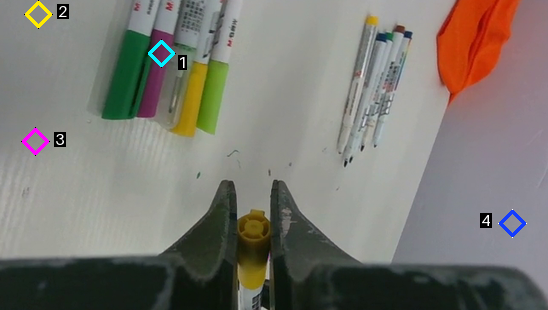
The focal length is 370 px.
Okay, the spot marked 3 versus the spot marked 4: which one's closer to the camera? The spot marked 3 sits closer.
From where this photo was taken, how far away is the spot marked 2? Approximately 0.133 m.
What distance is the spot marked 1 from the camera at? That's 0.167 m.
